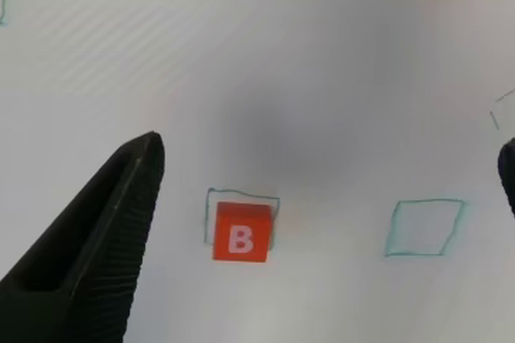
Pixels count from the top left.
### Would the test x < width / 2 evaluate to true for the green drawn square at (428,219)?
No.

### Would the green drawn square survive a crop that discards the right half of the image?
No.

